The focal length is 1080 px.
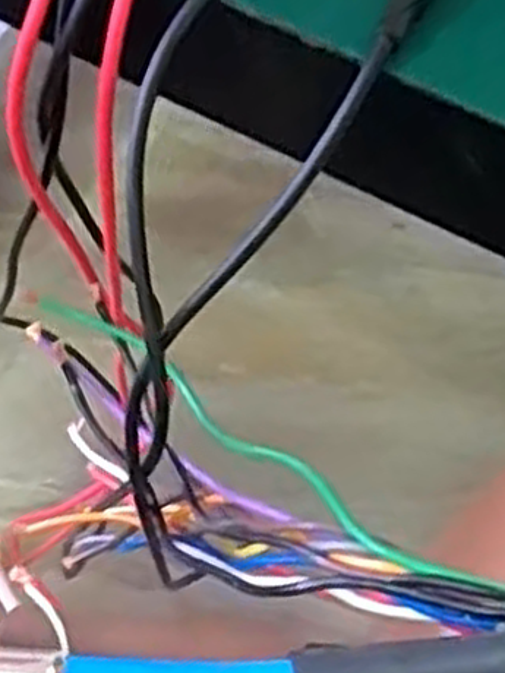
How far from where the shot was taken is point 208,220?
1240 millimetres

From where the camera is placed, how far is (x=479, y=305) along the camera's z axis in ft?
3.837

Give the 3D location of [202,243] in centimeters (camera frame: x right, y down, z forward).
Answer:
(-5.9, -10.3, 125.0)

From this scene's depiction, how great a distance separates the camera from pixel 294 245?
1.188 metres

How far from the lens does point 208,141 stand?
1.195m

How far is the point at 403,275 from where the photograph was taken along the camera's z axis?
118.9 centimetres

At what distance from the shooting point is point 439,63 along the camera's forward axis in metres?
0.221

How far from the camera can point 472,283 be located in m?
1.181

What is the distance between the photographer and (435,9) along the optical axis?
0.222 metres

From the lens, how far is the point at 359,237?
3.955 ft
